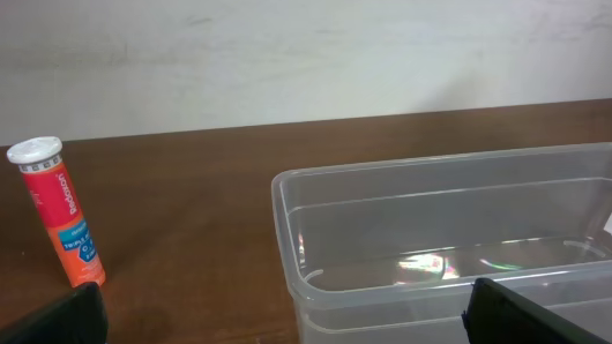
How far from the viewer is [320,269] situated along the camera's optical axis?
344 mm

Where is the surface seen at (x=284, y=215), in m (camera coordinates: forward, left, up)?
(0.252, 0.015, -0.029)

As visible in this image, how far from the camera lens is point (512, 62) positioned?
65.7cm

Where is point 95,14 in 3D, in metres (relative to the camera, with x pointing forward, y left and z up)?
(0.515, 0.300, 0.224)

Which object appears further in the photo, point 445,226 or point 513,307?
point 445,226

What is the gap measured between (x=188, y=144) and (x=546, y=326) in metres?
0.555

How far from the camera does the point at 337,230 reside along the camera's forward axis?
33.5 cm

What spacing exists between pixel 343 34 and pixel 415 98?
174mm

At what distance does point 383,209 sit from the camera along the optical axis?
33.5cm

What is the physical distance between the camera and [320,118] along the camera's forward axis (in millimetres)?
649

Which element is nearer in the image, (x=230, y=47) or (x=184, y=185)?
(x=184, y=185)

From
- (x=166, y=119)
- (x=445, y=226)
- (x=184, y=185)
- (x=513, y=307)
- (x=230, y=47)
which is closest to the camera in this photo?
(x=513, y=307)

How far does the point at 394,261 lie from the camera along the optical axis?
13.82 inches

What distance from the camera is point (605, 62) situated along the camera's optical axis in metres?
0.687

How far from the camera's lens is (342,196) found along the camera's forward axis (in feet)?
1.042

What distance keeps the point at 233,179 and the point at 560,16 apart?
0.601m

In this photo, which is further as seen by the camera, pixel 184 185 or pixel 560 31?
pixel 560 31

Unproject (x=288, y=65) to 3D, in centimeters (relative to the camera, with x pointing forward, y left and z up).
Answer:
(59.6, 2.9, 17.0)

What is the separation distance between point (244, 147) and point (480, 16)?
434 millimetres

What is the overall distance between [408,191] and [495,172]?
84mm

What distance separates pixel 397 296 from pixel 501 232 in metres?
0.224

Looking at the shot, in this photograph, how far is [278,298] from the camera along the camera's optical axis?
315mm

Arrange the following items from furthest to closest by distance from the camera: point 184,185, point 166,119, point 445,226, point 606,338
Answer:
point 166,119
point 184,185
point 445,226
point 606,338
